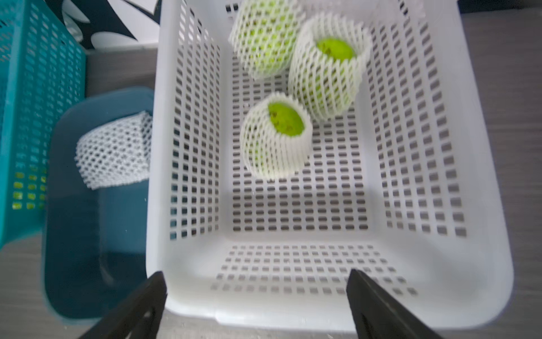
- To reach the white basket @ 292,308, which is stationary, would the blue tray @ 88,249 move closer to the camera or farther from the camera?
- Closer.
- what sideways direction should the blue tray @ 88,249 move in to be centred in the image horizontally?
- Right.
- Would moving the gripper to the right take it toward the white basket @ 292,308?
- Yes.
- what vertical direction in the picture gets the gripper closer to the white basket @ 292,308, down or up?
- Down.
